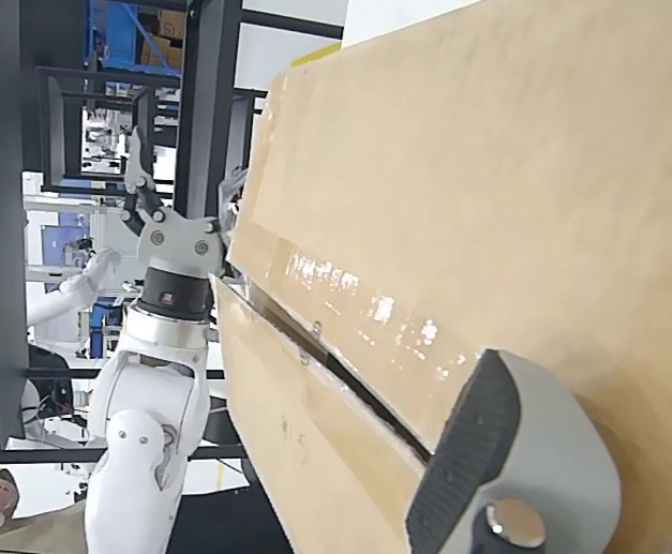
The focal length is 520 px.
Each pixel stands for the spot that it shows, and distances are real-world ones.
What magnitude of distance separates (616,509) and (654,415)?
2.0 cm

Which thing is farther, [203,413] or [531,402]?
[203,413]

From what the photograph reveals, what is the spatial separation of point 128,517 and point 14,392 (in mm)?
540

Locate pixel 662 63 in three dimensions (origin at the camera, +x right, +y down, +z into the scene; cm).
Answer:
(5.8, -3.8, 10.5)

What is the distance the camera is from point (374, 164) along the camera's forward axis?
192 millimetres

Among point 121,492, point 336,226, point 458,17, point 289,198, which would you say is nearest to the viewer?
point 458,17

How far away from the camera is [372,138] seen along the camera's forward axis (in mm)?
197

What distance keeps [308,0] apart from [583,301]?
8.093 ft

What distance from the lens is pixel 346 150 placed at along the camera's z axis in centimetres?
21.6

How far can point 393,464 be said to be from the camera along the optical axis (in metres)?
0.16

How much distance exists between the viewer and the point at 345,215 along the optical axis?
0.21 m

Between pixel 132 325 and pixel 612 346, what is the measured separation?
1.309ft

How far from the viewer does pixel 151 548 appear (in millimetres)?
411

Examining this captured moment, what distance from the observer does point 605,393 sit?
10.2 centimetres

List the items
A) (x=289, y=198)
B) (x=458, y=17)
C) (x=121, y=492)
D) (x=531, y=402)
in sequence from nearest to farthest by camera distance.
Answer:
(x=531, y=402), (x=458, y=17), (x=289, y=198), (x=121, y=492)

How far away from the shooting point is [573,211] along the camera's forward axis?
114 mm

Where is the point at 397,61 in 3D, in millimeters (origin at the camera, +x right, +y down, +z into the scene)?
(20, -73, 190)

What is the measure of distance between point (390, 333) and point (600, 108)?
0.08 meters

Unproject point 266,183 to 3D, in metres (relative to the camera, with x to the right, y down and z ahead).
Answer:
(-0.042, -0.053, 0.307)

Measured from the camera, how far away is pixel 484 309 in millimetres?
133

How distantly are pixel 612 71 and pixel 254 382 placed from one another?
0.23 metres

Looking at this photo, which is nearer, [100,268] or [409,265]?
[409,265]
